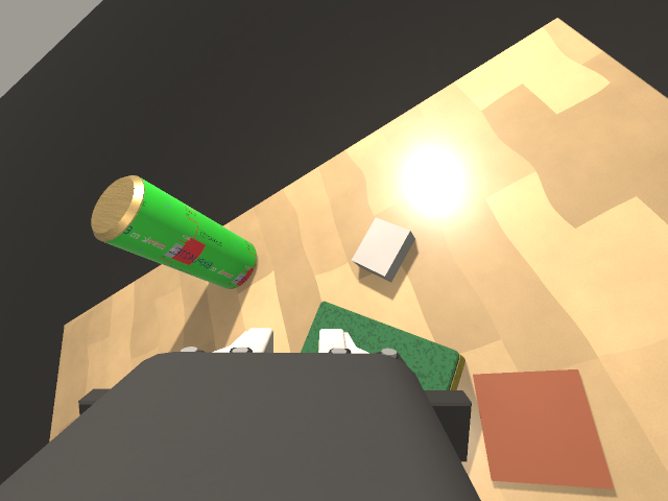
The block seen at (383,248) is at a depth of 264 mm.
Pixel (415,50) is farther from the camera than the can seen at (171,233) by 953 mm.
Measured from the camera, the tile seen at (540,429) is 192 mm away.
